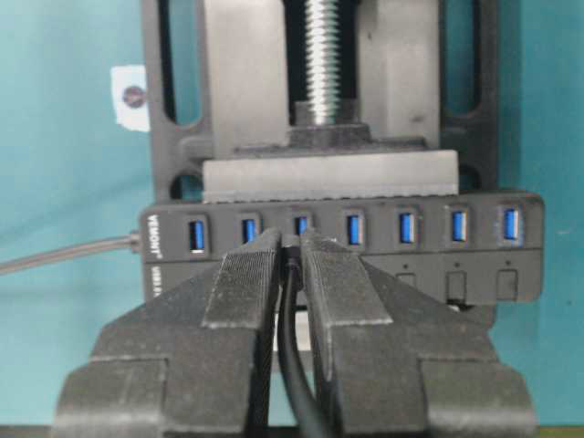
The distance between the camera and the spot at <507, 257> comes out to 0.237 metres.
The distance from the spot at <40, 361> to the spot at <318, 181> is 0.178 metres.
From the spot at <507, 257> to the spot at <315, 111> it is 0.097 metres.
Measured from the camera, the spot at <318, 181> is 0.234 metres away.
The spot at <33, 202> and the spot at <290, 228> are 0.139 metres apart.
The camera is separated from the spot at <315, 111> by 0.241 metres.
By my estimate, the spot at <40, 361> is 0.303 metres from the camera.
